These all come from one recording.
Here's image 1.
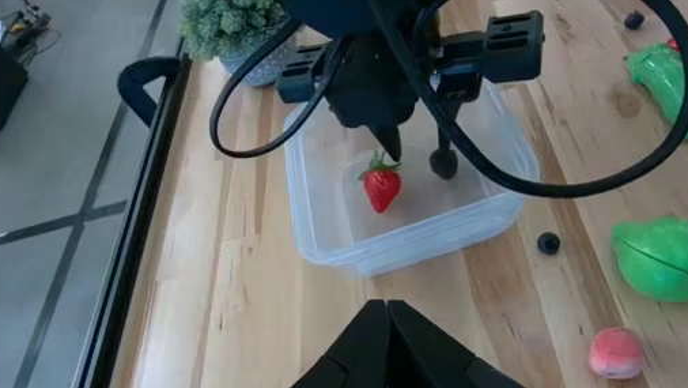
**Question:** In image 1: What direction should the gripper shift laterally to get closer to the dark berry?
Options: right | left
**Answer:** right

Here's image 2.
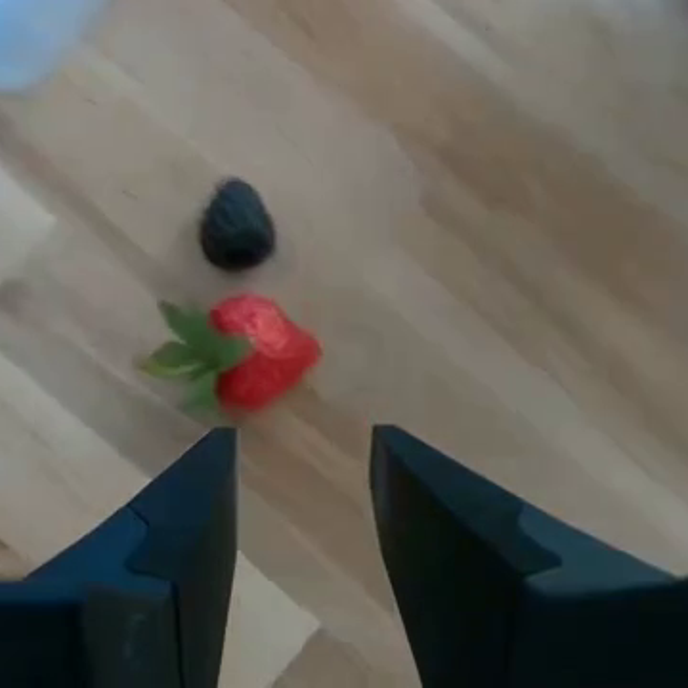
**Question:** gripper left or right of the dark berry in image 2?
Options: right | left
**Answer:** right

